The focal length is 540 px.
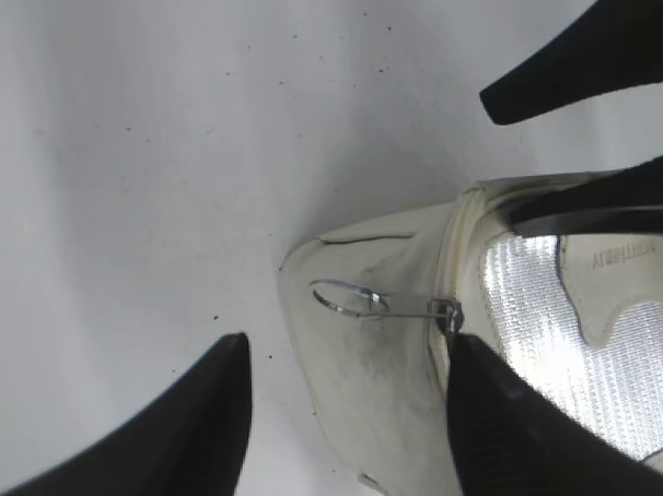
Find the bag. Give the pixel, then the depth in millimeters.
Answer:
(349, 349), 223 millimeters

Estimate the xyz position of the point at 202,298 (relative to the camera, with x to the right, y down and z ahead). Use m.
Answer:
(-0.065, 0.025, 0.273)

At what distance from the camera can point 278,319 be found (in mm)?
291

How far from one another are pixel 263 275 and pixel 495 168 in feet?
0.628

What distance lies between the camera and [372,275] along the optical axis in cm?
20.9

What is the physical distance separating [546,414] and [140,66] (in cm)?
25.3

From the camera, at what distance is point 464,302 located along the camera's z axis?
175mm

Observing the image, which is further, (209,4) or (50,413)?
(209,4)

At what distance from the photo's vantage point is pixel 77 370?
24.4 centimetres

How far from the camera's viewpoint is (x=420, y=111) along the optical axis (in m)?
0.352

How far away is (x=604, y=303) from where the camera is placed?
0.210 m

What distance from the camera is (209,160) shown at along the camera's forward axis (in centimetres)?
28.1

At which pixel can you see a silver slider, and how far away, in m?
[449,314], 0.173 m

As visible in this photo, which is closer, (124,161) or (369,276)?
(369,276)

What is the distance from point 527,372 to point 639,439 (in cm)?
6.3

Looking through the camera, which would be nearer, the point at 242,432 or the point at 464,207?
the point at 242,432

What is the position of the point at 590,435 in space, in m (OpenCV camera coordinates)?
(0.038, 0.027, 0.080)

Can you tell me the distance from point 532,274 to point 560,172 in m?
0.250

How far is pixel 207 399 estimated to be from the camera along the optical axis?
89mm
